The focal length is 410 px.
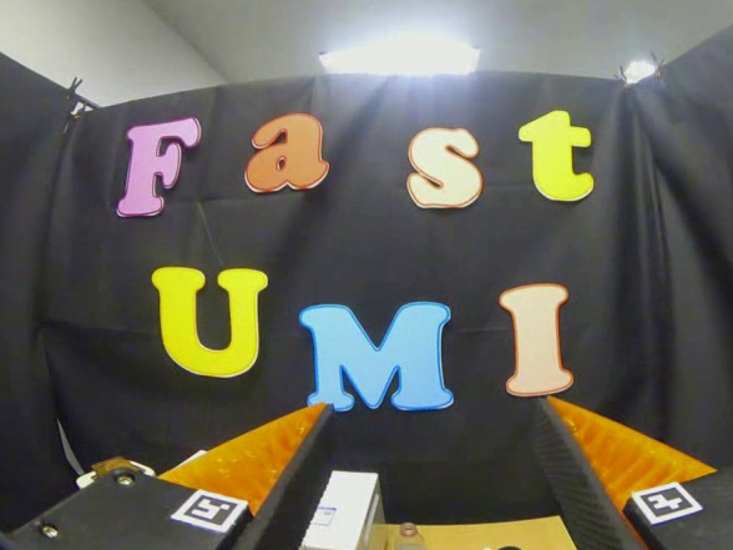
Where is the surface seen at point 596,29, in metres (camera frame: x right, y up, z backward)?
(1.423, 1.789, -1.770)

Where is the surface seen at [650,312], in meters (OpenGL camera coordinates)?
(0.610, -0.109, -0.707)

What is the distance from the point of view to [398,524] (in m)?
0.773

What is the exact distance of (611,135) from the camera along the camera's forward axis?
0.816 meters

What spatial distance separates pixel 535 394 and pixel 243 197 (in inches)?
33.01

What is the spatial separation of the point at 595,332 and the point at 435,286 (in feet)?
1.221

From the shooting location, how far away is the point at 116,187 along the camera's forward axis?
0.968 meters

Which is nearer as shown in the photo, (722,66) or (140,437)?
(722,66)

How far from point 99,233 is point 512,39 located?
2660mm

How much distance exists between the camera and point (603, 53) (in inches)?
79.51

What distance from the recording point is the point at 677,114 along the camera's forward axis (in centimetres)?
66.8

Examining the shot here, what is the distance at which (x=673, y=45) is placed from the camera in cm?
167.1

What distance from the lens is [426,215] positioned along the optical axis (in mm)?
858

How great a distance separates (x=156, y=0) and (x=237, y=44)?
0.801m

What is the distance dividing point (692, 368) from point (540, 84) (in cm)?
89.9

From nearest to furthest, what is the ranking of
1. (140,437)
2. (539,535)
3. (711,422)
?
1. (711,422)
2. (539,535)
3. (140,437)

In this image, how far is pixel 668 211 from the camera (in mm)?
692

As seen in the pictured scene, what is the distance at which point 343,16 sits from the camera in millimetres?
2047

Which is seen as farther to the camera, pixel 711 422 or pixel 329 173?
pixel 329 173

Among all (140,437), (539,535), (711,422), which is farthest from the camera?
(140,437)

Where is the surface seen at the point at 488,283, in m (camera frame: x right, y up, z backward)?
(0.256, -0.024, -0.814)

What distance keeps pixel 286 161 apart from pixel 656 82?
1.015m

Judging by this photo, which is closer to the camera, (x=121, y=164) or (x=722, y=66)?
(x=722, y=66)
